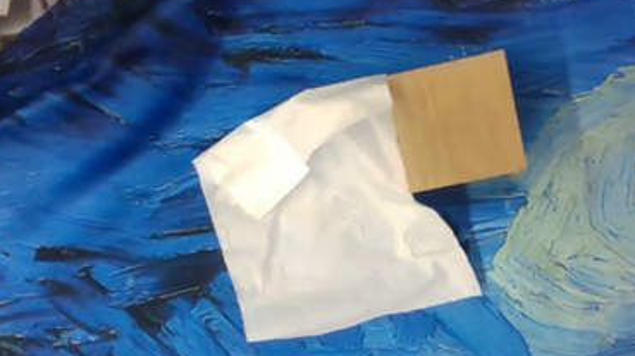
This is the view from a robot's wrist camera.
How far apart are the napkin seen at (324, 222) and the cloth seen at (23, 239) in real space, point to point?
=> 181mm.
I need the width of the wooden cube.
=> 58mm.
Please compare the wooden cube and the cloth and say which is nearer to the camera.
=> The wooden cube.
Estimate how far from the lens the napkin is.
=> 436mm.
